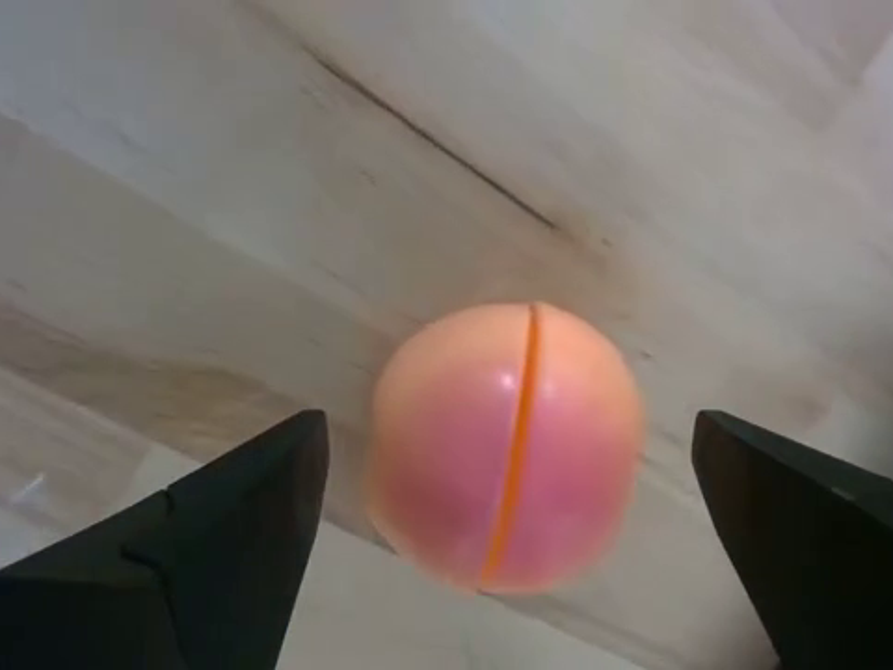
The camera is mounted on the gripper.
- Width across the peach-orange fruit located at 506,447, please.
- 5 centimetres
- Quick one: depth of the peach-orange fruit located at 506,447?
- 10 centimetres
